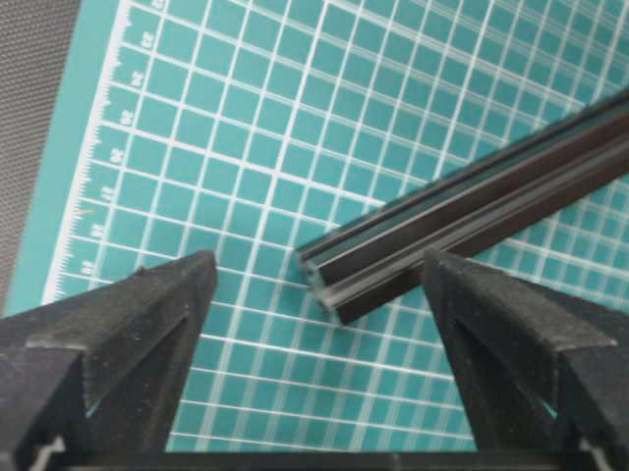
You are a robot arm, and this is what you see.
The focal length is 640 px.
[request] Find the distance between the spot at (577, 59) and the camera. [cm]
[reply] 20.0
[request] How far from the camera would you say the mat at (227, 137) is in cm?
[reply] 17.1
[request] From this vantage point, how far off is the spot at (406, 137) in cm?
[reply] 18.8
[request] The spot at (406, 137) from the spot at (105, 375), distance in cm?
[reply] 12.3
